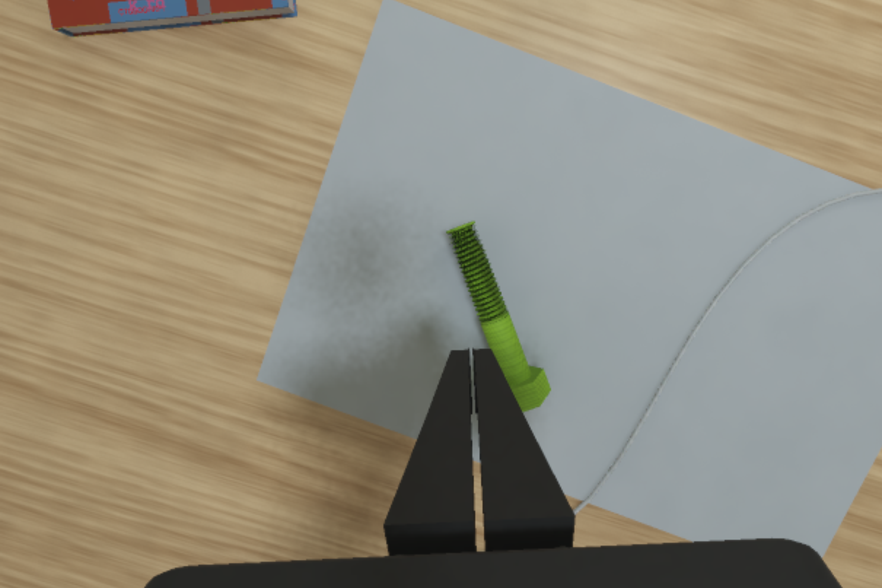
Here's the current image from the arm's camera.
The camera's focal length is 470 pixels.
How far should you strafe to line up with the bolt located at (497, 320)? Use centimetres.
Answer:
It's 1.9 cm to the right.
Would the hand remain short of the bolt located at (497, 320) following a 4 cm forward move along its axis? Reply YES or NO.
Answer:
YES.
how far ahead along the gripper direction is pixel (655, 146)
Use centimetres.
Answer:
14.9 cm more.
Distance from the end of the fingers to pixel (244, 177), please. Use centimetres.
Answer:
roughly 21.4 cm
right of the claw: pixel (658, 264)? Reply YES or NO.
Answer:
YES.
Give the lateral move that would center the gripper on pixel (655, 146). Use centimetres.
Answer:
Maybe 12.0 cm to the right.
